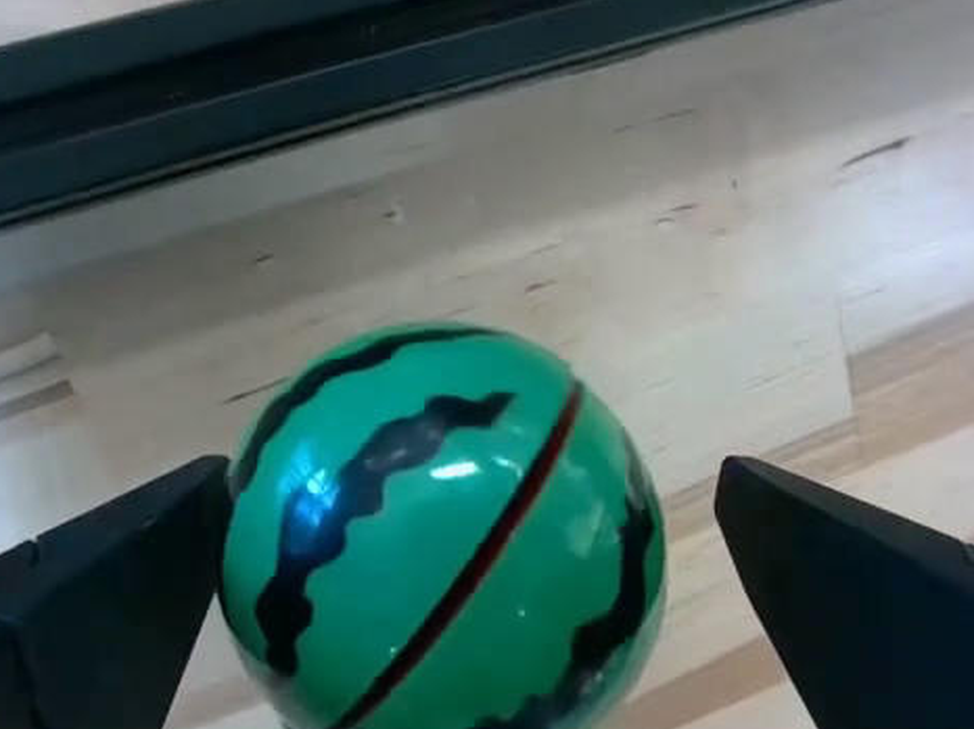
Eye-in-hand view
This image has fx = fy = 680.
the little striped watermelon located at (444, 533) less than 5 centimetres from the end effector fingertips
yes
